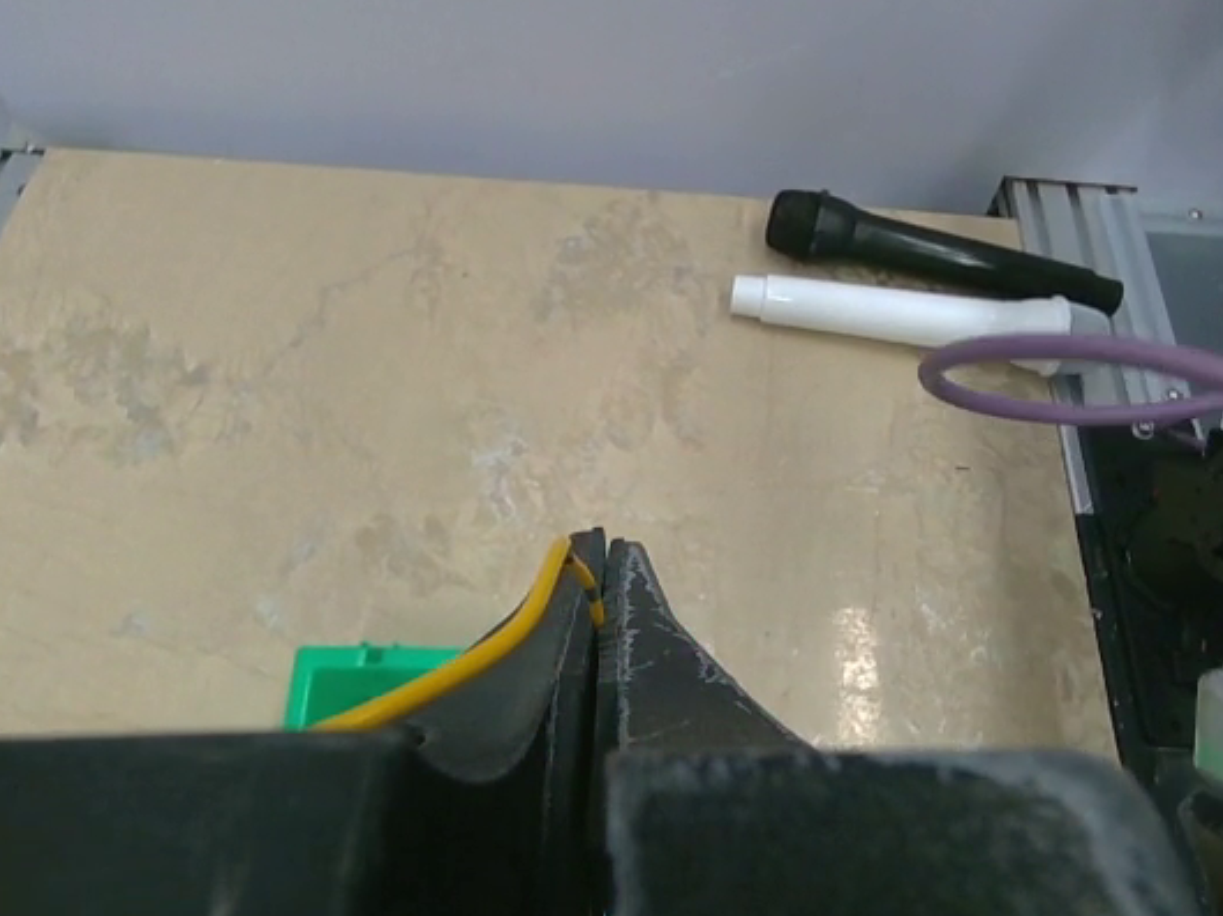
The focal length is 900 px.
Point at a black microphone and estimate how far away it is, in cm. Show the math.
Pixel: (942, 257)
Opposite edges: (767, 217), (1120, 283)
Apparent size = √((1120 − 767)² + (283 − 217)²) = 359 px
True size ≈ 23.3 cm
Depth = focal length × true size ÷ apparent size = 900 × 23.3 ÷ 359 = 58.4 cm
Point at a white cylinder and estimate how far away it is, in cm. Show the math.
Pixel: (895, 308)
Opposite edges: (730, 302), (1090, 330)
Apparent size = √((1090 − 730)² + (330 − 302)²) = 361 px
True size ≈ 22.0 cm
Depth = focal length × true size ÷ apparent size = 900 × 22.0 ÷ 361 = 54.8 cm
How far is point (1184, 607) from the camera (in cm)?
48.4
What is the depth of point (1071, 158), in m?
0.64
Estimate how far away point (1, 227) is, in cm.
60.7
